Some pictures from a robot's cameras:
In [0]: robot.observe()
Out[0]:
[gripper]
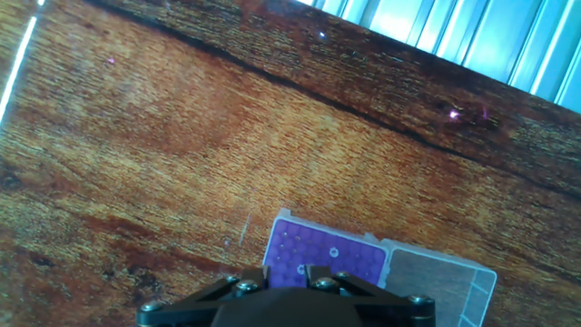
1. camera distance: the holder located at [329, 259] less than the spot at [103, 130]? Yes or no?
Yes
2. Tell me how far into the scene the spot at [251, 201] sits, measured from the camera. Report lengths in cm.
33.0
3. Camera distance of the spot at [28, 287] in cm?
33.7
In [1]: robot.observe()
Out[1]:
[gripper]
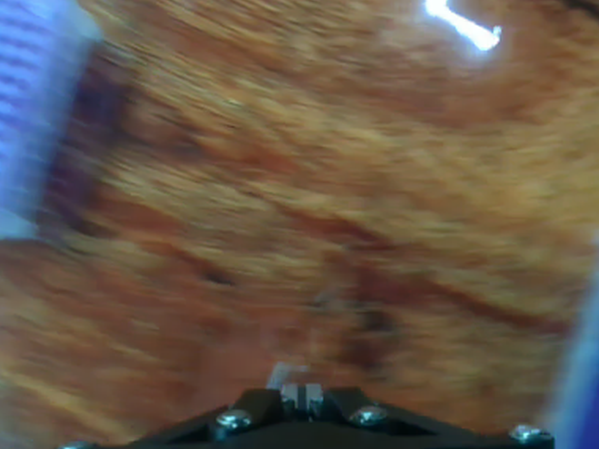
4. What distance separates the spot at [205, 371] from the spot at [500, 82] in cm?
21.2
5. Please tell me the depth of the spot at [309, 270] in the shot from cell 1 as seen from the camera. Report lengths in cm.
36.7
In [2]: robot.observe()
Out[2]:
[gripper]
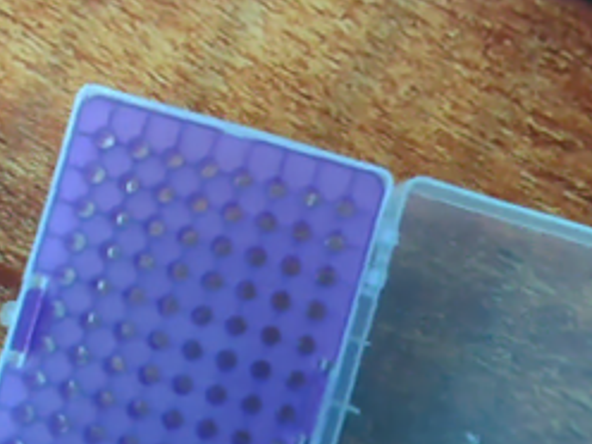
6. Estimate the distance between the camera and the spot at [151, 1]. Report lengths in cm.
31.7
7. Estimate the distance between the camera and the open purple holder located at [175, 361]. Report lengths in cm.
26.5
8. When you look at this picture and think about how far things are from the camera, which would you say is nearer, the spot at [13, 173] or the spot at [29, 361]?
spot at [29, 361]
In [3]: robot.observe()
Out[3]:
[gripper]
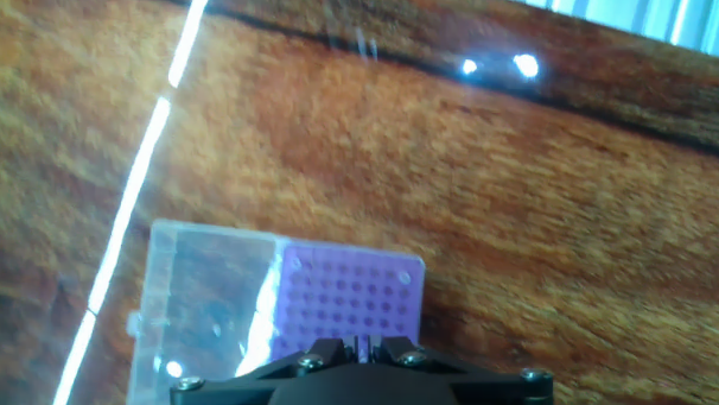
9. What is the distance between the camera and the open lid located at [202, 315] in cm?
35.3
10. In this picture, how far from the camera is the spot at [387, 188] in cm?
35.1
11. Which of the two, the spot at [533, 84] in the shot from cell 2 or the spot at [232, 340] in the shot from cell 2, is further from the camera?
spot at [533, 84] in the shot from cell 2
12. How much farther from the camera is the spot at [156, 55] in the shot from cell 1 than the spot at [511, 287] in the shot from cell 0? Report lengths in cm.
5.0
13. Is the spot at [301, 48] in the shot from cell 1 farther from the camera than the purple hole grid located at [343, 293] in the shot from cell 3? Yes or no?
Yes
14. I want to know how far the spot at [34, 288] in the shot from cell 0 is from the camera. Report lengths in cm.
33.7
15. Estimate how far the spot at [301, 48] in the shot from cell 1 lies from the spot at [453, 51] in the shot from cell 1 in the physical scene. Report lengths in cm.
7.9
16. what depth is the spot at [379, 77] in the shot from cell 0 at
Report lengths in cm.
32.4
